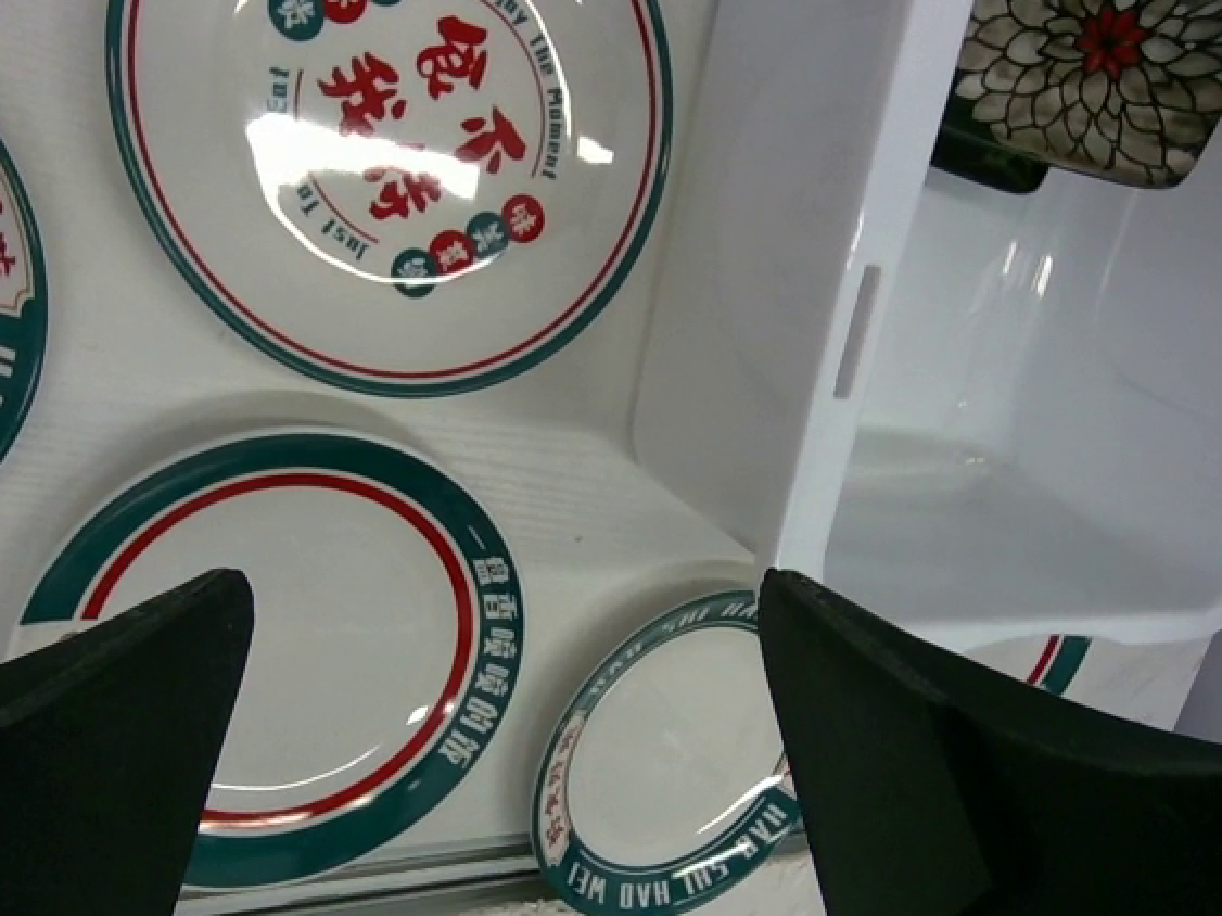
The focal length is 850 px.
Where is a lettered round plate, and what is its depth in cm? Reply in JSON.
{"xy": [396, 161], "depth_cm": 30.5}
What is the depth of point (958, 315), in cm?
45.6
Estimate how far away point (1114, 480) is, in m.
0.441
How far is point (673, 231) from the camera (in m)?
0.358
